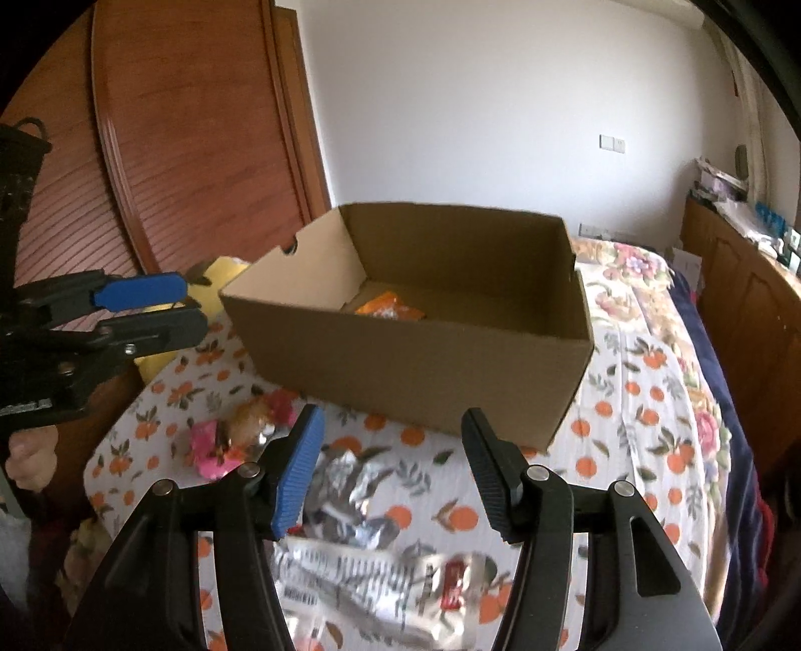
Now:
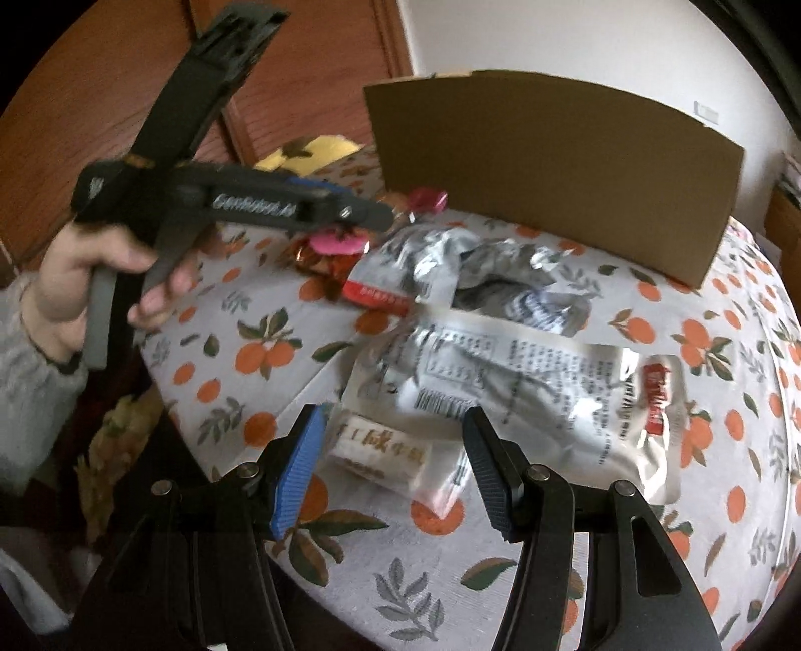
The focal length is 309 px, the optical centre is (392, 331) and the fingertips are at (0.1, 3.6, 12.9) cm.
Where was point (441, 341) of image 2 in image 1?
[291, 561]
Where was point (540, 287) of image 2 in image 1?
[356, 518]
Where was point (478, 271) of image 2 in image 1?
[317, 498]
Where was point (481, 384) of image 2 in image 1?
[318, 586]
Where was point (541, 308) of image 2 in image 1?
[362, 528]
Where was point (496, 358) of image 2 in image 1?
[329, 569]
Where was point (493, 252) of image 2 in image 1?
[327, 482]
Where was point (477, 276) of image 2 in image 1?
[316, 503]
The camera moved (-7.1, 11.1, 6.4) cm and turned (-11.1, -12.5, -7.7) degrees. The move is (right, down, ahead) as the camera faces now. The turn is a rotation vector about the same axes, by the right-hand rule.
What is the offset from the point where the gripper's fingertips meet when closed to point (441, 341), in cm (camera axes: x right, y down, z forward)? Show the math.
In image 1: (291, 561)
Lens distortion: too large to triangulate
Depth ≈ 13.6 cm
Right of the camera = (x − centre x) × depth ÷ focal length = (441 − 392) × 13.6 ÷ 309 = 2.2 cm
Down from the camera = (y − centre y) × depth ÷ focal length = (341 − 331) × 13.6 ÷ 309 = 0.4 cm
From the fingertips = (right, down, depth) − fingertips = (2.2, 0.4, 13.6) − (0.1, 3.6, 12.9) = (2.1, -3.2, 0.7) cm
Between the fingers? no
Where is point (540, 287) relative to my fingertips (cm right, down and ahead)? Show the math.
In image 1: (356, 518)
Lens distortion: too large to triangulate
Depth ≈ 14.3 cm
Right of the camera ≈ 7.5 cm
Down from the camera ≈ -2.2 cm
From the fingertips = (right, down, depth) − fingertips = (7.5, -2.2, 14.3) − (0.1, 3.6, 12.9) = (7.4, -5.8, 1.4) cm
Between the fingers? no
